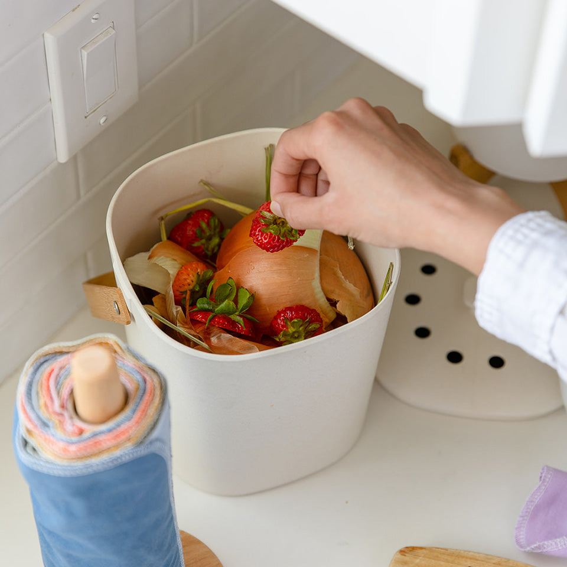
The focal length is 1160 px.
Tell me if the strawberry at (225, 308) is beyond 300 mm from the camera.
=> yes
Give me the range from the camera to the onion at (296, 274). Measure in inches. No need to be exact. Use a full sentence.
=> The range from the camera to the onion at (296, 274) is 30 in.
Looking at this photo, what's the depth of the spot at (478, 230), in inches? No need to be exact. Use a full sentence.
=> The z-distance from the camera to the spot at (478, 230) is 24 in.
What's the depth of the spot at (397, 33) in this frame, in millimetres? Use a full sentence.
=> In camera coordinates, the spot at (397, 33) has a depth of 543 mm.
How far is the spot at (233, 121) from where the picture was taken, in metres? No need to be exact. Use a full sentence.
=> From the lens, the spot at (233, 121) is about 0.97 m away.
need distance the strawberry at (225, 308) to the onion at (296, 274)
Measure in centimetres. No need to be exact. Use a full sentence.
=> The estimated distance from the onion at (296, 274) to the strawberry at (225, 308) is 5 cm.
